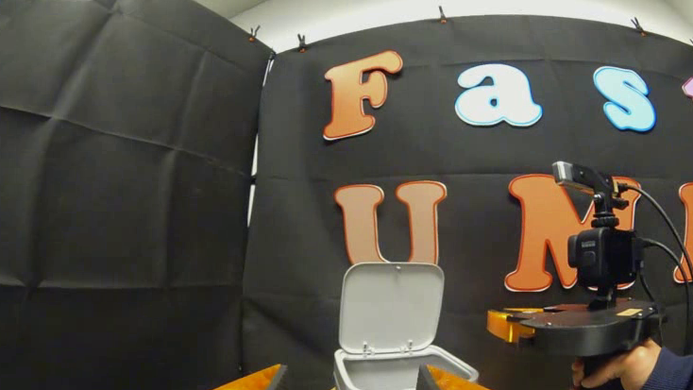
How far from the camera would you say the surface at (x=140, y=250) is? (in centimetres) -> 69.2 cm
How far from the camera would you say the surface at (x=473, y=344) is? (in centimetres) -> 68.2 cm
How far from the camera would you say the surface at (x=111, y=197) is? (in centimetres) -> 64.1 cm
